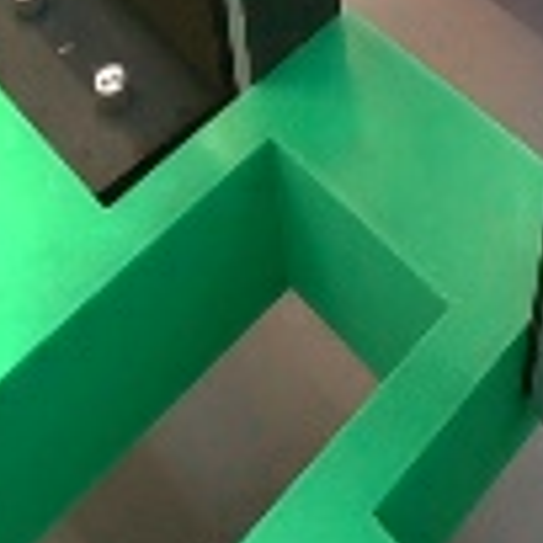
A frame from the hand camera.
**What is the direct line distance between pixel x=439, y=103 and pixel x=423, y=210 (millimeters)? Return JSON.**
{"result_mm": 21}

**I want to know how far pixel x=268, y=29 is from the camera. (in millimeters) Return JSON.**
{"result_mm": 164}

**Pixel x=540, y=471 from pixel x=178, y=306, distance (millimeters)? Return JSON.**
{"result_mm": 91}

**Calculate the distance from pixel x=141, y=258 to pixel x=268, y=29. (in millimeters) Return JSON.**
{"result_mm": 43}

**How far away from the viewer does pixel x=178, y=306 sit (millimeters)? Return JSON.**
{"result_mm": 159}

